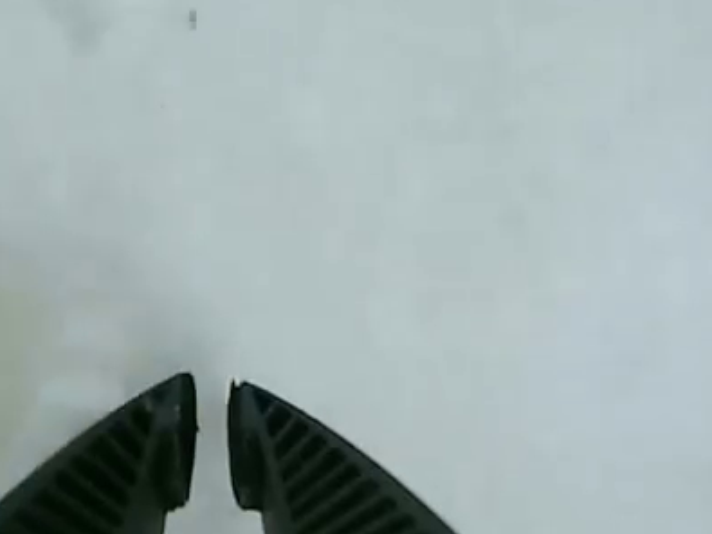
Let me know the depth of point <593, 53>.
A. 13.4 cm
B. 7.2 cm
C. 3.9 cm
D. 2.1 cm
A. 13.4 cm
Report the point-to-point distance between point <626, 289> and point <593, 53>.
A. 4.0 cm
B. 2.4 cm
A. 4.0 cm
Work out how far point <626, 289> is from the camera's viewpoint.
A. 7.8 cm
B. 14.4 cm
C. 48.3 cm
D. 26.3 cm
B. 14.4 cm
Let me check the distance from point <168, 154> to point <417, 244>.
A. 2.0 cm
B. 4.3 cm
B. 4.3 cm
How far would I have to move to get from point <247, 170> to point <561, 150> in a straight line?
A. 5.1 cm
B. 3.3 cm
A. 5.1 cm
